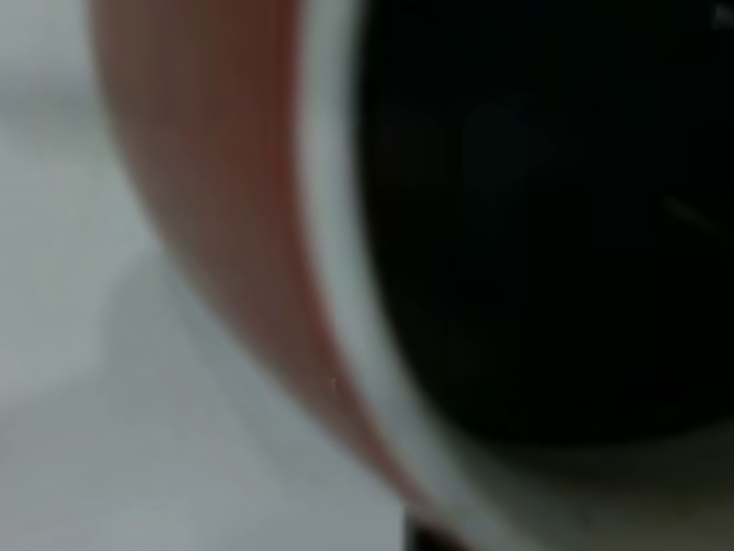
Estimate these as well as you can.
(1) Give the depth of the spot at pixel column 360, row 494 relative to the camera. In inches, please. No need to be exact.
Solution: about 7in
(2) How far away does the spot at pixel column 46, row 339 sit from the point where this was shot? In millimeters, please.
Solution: about 167mm
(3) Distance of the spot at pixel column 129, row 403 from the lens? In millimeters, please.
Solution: about 174mm
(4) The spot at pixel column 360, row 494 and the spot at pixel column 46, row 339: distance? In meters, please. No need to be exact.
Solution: about 0.06m
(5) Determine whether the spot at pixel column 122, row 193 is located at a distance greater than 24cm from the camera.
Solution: no
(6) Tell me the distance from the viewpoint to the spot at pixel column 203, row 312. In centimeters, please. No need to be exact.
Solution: about 17cm
